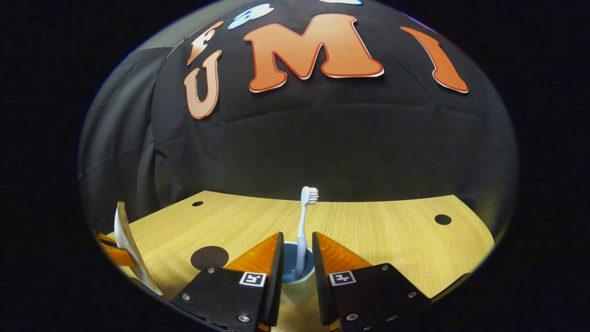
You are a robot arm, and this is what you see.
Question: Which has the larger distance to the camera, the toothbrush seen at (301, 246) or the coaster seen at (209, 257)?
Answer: I think the coaster.

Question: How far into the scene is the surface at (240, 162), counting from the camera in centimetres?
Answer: Estimated at 49.2 cm.

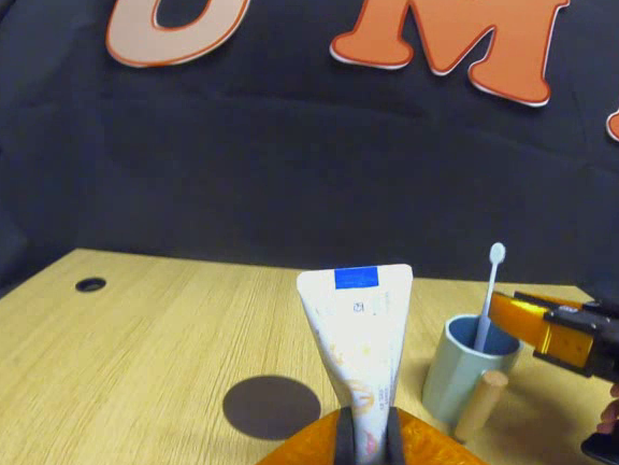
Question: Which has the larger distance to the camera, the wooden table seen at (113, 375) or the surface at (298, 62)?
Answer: I think the surface at (298, 62).

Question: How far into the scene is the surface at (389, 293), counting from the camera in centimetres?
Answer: Estimated at 11.7 cm.

